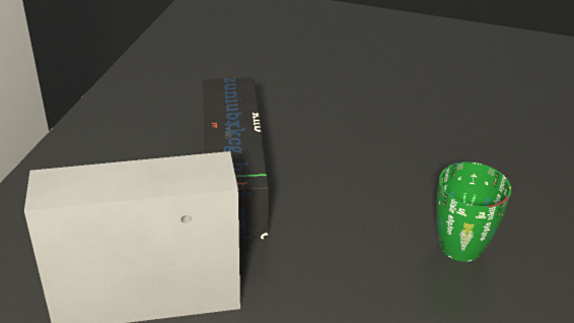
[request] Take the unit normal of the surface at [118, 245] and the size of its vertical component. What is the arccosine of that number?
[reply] 90 deg.
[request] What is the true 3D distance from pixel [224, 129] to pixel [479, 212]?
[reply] 23.6 cm.
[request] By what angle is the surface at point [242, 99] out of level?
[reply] 0 deg.
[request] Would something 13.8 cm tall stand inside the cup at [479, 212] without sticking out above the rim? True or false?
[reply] False.
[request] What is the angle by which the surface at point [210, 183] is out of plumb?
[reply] 90 deg.
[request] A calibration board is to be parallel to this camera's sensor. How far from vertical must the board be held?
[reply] 39 deg.
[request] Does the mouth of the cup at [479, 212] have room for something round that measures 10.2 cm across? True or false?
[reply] False.
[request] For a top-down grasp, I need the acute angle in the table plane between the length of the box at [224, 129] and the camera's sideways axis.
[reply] 84 deg.
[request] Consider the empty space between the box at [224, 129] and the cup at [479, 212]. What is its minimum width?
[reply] 13.9 cm.
